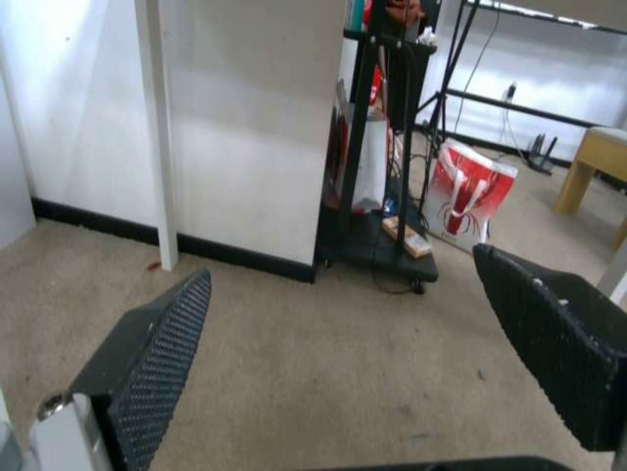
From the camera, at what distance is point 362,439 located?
0.660m

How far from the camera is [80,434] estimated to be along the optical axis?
6.1 cm

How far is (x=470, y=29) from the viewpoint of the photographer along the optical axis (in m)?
2.518

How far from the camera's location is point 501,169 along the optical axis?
1.213 m

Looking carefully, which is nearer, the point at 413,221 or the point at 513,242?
the point at 413,221

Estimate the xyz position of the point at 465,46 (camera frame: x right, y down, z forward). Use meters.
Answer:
(1.223, -1.196, 2.570)

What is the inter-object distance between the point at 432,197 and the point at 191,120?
0.975 meters

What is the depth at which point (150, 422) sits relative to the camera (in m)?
0.081

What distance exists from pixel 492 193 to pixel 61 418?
1.376m

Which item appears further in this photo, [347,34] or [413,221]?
[413,221]

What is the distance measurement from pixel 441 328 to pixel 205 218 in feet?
2.467

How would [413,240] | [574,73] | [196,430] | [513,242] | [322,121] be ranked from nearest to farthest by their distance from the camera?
[196,430], [322,121], [413,240], [513,242], [574,73]

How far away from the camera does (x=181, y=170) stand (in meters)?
0.899

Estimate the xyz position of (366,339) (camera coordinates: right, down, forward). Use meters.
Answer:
(0.139, 0.199, 0.868)

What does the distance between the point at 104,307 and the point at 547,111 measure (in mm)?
3282

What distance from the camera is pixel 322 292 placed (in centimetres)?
97.8

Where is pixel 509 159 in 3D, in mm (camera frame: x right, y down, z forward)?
(1690, -541, 2746)

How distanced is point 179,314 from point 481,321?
1.101 m

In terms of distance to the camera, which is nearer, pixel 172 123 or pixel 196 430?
pixel 196 430

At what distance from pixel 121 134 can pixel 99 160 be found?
0.351 ft

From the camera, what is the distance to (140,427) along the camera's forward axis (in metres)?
0.076

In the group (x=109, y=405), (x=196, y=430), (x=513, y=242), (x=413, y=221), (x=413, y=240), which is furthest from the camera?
(x=513, y=242)

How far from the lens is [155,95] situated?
0.730m
